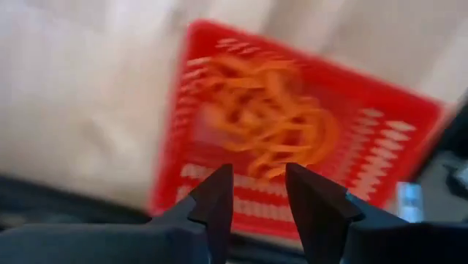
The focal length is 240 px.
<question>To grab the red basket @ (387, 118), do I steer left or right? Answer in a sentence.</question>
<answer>The lateral correction needed for the red basket is to the right.</answer>
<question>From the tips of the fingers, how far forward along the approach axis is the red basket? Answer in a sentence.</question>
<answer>Moving straight along its axis, the tool tip reaches the level of the red basket after 0.062 m.</answer>
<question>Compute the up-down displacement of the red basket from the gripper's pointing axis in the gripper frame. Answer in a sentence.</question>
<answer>Relative to where the jaws point in the wrist view, the red basket is 0.010 m up.</answer>
